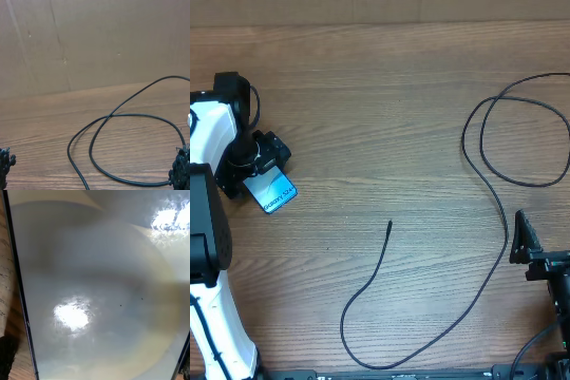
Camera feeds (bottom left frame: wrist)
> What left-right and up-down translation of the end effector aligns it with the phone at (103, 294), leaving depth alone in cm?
In the wrist camera view, aligning the jaws with the phone at (103, 294) takes a move of 0.3 cm to the right and 3.5 cm up.
